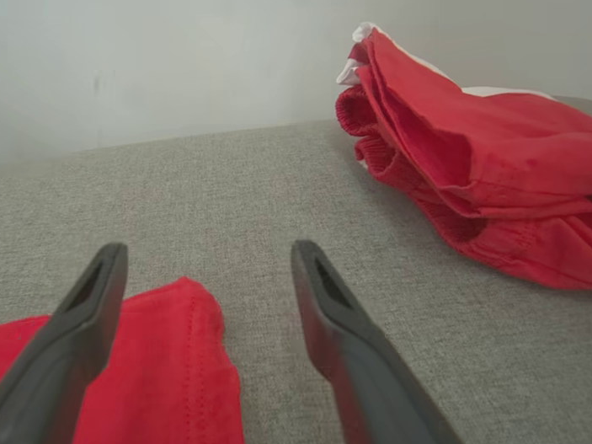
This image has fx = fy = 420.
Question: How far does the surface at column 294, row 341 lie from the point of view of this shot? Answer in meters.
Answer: About 0.154 meters.

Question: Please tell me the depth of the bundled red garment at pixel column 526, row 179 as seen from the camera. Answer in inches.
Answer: About 6.2 inches.

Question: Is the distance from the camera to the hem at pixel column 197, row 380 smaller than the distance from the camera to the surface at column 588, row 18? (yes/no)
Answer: Yes.

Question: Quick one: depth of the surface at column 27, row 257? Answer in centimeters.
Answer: About 17.6 centimeters.

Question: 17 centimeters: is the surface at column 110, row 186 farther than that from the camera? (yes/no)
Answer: Yes.

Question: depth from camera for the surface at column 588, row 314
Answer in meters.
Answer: About 0.175 meters.

